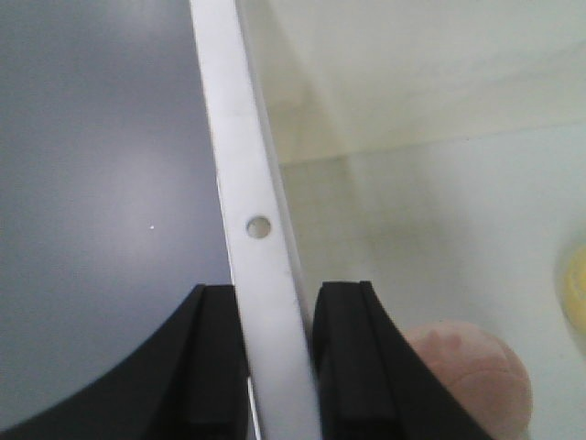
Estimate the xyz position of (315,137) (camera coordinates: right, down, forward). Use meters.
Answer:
(0.026, -0.049, 0.357)

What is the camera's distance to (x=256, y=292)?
0.11m

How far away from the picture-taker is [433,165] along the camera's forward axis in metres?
0.39

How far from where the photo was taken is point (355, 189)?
1.245 feet

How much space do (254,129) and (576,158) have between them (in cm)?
37.2

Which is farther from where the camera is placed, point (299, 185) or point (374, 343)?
point (299, 185)

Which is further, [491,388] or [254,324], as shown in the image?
[491,388]

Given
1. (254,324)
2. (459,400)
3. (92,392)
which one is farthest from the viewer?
(459,400)

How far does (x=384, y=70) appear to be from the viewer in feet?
0.94

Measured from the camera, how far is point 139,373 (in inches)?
3.05

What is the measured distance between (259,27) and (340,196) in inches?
7.01

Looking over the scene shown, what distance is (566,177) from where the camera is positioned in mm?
383

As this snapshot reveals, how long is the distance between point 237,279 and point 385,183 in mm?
292

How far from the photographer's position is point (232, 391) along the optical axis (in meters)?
0.08

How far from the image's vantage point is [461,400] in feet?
0.79

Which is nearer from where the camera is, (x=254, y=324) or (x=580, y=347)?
(x=254, y=324)

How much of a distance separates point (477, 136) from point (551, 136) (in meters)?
0.07

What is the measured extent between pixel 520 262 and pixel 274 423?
31.3 cm

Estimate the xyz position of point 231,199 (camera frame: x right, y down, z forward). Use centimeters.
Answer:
(-1.3, 0.0, 11.5)

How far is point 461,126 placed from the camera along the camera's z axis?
0.38m

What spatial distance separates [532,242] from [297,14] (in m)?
0.26

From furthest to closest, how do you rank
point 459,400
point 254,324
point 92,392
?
point 459,400
point 254,324
point 92,392

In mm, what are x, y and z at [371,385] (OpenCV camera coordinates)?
(15, 32, 77)
